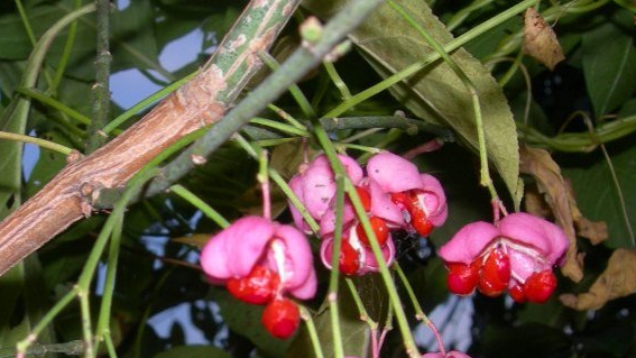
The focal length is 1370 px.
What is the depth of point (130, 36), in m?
0.32
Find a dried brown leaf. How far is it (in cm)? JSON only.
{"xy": [559, 207], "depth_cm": 22.5}
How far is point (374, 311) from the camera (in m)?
0.22
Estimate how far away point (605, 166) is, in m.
0.29
